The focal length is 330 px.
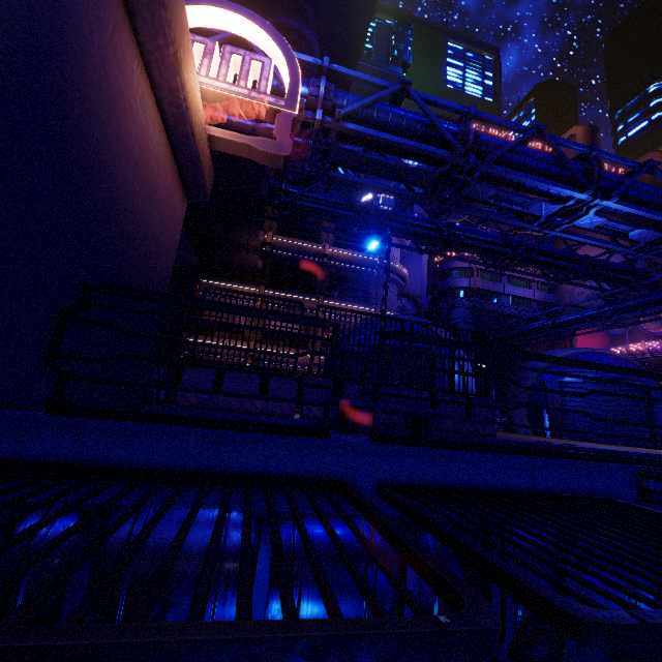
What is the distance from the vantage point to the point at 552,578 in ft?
5.43

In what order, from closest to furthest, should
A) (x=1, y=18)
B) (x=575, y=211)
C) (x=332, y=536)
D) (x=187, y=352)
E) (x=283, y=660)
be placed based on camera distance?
(x=283, y=660), (x=332, y=536), (x=1, y=18), (x=575, y=211), (x=187, y=352)

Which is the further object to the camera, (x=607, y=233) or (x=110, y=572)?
(x=607, y=233)

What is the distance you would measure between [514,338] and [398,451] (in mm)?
35083

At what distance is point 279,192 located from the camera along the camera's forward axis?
1769 cm

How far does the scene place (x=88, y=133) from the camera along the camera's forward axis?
358 cm

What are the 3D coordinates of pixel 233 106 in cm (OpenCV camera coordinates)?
(-235, -540, 795)

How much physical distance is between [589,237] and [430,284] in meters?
35.4

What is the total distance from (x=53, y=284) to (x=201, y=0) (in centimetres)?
876

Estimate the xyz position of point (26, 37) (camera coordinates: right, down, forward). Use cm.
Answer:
(-240, -231, 260)

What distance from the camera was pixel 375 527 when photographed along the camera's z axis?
2248 mm

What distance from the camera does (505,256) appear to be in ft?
69.2

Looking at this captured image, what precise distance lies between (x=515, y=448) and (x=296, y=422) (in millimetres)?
4165

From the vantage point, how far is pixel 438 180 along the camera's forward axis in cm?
1235

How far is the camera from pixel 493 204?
13.1 metres

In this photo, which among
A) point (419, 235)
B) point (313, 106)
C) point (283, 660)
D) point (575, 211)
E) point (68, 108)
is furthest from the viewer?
point (419, 235)

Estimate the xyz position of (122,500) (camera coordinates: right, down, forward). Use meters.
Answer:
(-1.77, 1.44, 2.81)

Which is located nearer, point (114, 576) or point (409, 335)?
point (114, 576)

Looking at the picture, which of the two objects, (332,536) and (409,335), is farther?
(409,335)

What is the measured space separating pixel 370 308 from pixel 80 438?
1037 inches

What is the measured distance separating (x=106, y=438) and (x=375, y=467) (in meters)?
2.50

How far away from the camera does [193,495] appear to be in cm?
294

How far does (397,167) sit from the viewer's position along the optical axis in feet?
37.1
